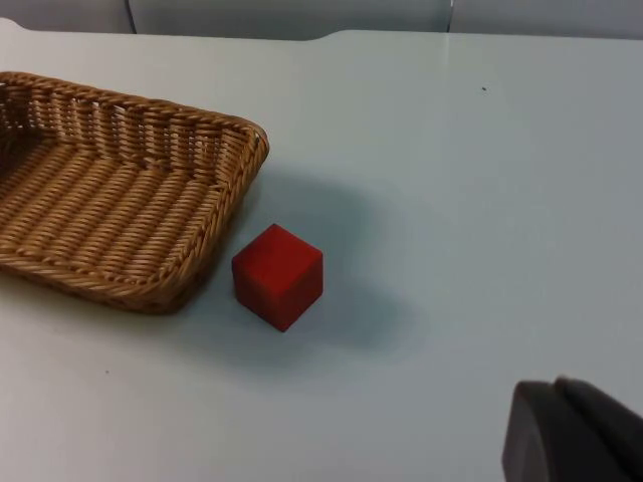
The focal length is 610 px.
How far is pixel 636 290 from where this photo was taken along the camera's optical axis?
478mm

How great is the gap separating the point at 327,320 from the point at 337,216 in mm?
113

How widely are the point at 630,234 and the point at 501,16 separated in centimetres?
35.6

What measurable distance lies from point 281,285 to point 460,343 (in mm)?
138

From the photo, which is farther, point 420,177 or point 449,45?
point 449,45

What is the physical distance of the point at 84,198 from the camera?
21.39 inches

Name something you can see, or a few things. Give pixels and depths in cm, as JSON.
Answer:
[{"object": "basket", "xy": [152, 125], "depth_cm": 54.4}, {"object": "cube", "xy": [278, 276], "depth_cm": 43.2}]

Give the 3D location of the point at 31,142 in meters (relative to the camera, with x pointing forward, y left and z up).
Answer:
(0.592, 0.276, 0.112)

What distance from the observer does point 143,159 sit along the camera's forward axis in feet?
1.86

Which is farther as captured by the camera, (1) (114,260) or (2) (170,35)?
(2) (170,35)

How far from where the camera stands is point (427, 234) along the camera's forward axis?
0.52 m

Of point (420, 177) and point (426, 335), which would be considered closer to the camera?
point (426, 335)

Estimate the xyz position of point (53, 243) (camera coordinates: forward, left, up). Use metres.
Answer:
(0.506, 0.218, 0.012)

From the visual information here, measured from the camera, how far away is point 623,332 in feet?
1.48

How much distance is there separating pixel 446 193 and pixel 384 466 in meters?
0.26

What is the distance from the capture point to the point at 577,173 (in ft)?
1.87

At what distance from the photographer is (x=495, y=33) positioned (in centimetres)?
76.1

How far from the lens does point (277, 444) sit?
1.307 feet
